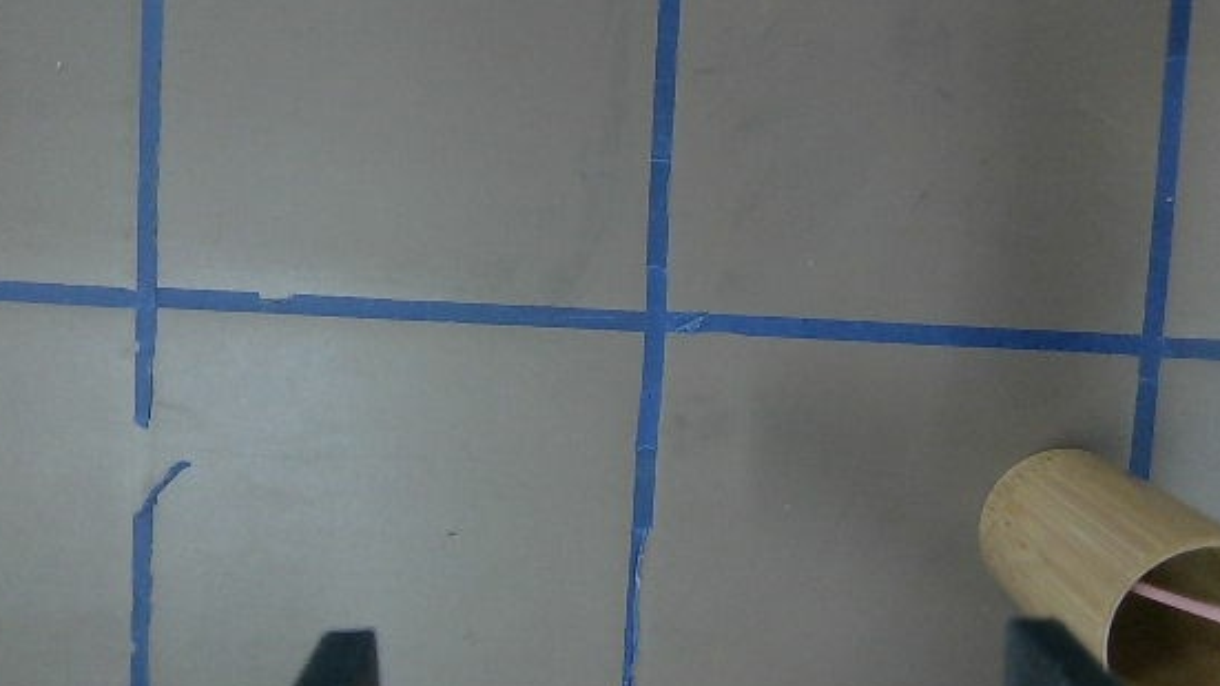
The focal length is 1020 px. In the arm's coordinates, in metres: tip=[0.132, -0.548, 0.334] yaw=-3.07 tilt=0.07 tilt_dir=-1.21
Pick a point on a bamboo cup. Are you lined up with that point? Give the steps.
Bamboo cup: at (1074, 529)
Where the gripper would land: (651, 378)
Gap right in the picture ≈ 0.170 m
Gap up in the picture ≈ -0.055 m
Picture right, in the arm's axes = (cos(yaw), sin(yaw)) = (cos(-3.07), sin(-3.07)) = (-0.997, -0.072)
Picture up, in the arm's axes = (-sin(yaw), cos(yaw)) = (0.072, -0.997)
Move = gap right * picture right + gap up * picture up = 0.170 * (-0.997, -0.072) + (-0.055) * (0.072, -0.997) = (-0.173, 0.043) m
Goal = tip + move = (0.132, -0.548) + (-0.173, 0.043) = (-0.041, -0.505) m
Length of the move = sqrt((-0.173)^2 + 0.043^2) = 0.178 m
Lined up (within 0.02 m)? 0.178 >= 0.02, so no
